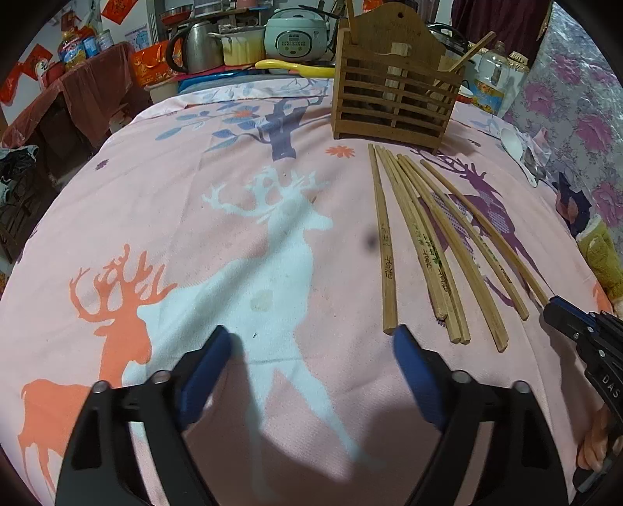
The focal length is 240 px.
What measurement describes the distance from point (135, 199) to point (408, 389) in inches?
10.22

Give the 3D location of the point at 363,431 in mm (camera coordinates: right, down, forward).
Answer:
(24, 80, 93)

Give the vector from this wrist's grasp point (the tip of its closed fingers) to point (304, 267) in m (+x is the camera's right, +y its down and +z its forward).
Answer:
(-0.005, -0.034, 0.014)

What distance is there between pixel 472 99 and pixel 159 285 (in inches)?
33.58

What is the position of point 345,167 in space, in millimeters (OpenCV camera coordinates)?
(31, -92, 210)

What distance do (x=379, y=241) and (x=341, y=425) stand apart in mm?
118

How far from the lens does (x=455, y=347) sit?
119 millimetres

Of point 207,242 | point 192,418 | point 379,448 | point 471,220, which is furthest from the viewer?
point 471,220

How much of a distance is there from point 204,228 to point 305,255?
0.07 m

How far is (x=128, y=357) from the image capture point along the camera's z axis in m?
0.10

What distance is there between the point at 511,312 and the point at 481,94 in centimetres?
71.8

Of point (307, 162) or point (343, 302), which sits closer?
point (343, 302)

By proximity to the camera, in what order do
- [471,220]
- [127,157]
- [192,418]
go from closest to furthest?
[192,418] < [471,220] < [127,157]

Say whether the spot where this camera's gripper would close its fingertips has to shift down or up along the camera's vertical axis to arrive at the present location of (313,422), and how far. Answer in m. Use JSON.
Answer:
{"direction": "down", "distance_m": 0.039}

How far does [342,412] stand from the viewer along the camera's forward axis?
99 millimetres

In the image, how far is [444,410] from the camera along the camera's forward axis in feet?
0.21

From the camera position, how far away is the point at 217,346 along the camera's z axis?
9.6 centimetres

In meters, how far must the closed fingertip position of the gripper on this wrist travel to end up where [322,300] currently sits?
0.02

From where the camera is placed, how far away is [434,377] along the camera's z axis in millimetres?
78

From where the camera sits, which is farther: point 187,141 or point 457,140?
point 457,140

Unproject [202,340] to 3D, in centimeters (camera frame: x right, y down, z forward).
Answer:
(-5.8, 4.0, 11.3)

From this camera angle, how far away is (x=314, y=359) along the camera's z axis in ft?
0.37

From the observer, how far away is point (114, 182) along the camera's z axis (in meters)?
0.19

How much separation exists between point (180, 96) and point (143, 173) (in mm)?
312

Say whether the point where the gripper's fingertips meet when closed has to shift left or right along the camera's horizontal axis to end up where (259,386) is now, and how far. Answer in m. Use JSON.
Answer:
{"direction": "left", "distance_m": 0.026}

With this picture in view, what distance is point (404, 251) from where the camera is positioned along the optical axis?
0.16 m
